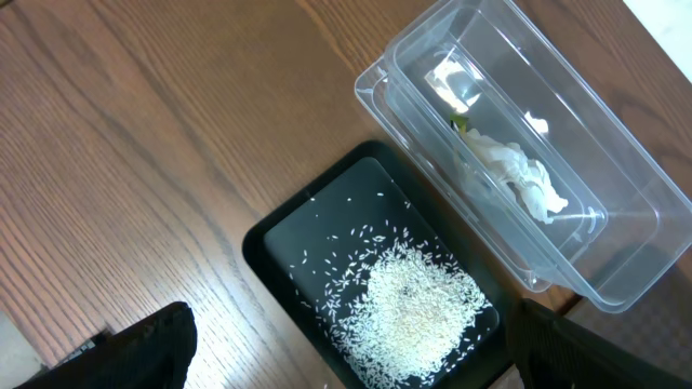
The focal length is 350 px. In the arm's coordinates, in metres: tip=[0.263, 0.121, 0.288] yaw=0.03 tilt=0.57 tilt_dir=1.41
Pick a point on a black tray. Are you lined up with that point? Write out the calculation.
Black tray: at (366, 193)
Where the gripper would land: (314, 253)
Gap right in the image: about 0.057 m
Gap up in the image: about 0.067 m
Image right, in the arm's axes = (cos(yaw), sin(yaw)) = (cos(0.03), sin(0.03)) = (1.000, 0.030)
Image up, in the arm's axes = (-sin(yaw), cos(yaw)) = (-0.030, 1.000)
Move = gap right * image right + gap up * image up = 0.057 * (1.000, 0.030) + 0.067 * (-0.030, 1.000) = (0.055, 0.069) m
Goal = tip + move = (0.263, 0.121) + (0.055, 0.069) = (0.318, 0.190) m
Distance to move = sqrt(0.055^2 + 0.069^2) = 0.088 m
Lined up (within 0.02 m)? 0.088 >= 0.02, so no
